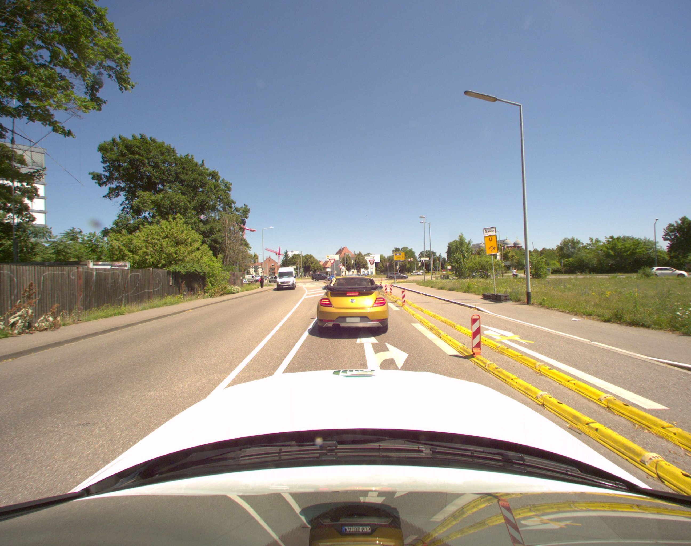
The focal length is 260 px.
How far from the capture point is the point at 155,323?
31.0 feet

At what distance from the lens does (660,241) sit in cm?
5277

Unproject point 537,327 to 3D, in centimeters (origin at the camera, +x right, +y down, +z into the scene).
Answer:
(503, 148, 694)

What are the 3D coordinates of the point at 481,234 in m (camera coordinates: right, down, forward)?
(7.31, -2.04, 14.41)

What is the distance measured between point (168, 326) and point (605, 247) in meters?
72.4

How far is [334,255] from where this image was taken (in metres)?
36.3

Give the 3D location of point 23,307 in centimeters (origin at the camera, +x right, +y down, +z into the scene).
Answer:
(-897, 97, 711)

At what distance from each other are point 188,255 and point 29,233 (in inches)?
731

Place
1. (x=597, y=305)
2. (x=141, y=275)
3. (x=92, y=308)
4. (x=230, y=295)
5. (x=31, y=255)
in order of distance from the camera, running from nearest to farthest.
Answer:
1. (x=597, y=305)
2. (x=92, y=308)
3. (x=141, y=275)
4. (x=230, y=295)
5. (x=31, y=255)

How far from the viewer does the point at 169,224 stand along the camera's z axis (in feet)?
65.6

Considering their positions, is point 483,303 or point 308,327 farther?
point 483,303

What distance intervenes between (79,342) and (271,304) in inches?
301

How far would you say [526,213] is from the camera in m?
10.7

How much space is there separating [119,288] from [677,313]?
19.0 metres

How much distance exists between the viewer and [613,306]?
8631 mm

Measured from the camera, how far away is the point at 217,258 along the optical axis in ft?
77.2

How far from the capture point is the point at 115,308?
1119cm

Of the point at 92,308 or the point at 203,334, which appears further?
the point at 92,308

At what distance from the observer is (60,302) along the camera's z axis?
9.07 m

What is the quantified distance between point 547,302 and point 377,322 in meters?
8.01

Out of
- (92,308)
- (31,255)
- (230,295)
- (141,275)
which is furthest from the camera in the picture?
(31,255)

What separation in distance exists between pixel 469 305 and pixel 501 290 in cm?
482

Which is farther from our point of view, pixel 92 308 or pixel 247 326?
pixel 92 308
